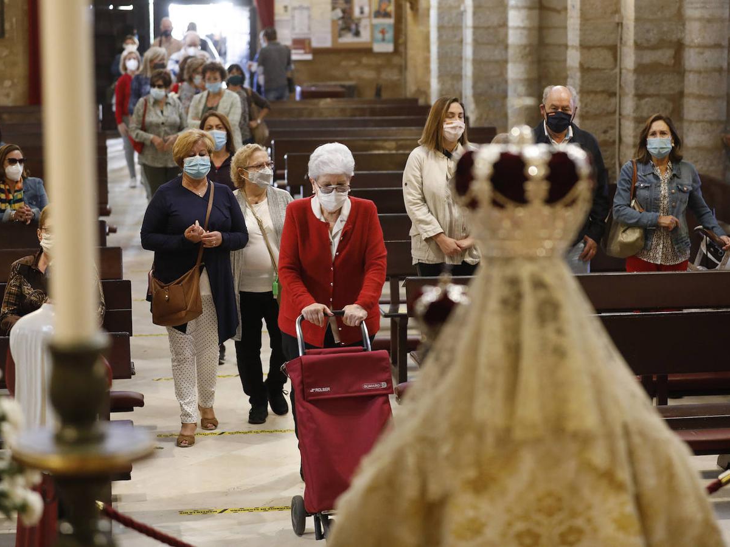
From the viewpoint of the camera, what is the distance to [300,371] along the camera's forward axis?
168 inches

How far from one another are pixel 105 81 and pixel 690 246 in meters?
18.6

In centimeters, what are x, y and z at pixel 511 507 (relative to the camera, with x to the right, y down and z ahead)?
(26, 41, 211)

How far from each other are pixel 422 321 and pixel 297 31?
770 inches

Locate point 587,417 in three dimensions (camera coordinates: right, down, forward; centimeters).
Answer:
(38, 25, 206)

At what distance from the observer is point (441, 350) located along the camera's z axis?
218 centimetres

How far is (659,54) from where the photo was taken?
32.4 feet

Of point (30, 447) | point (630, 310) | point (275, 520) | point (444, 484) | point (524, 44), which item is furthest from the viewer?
point (524, 44)

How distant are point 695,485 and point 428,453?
0.49 meters

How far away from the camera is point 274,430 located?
20.1ft

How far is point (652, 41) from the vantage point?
986 centimetres

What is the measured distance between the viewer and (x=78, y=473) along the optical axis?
145 cm

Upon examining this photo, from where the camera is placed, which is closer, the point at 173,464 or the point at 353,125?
the point at 173,464

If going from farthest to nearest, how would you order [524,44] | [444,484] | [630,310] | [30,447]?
[524,44] → [630,310] → [444,484] → [30,447]

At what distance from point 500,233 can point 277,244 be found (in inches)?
155

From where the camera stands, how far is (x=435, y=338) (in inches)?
105

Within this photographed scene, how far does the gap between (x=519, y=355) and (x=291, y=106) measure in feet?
44.9

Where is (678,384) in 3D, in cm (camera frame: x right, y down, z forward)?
(150, 53, 577)

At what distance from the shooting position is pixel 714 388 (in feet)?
19.1

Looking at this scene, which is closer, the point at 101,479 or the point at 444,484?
the point at 101,479

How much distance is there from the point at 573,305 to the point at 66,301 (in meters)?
0.98

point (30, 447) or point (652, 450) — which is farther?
point (652, 450)

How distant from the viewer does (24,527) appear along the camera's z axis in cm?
400
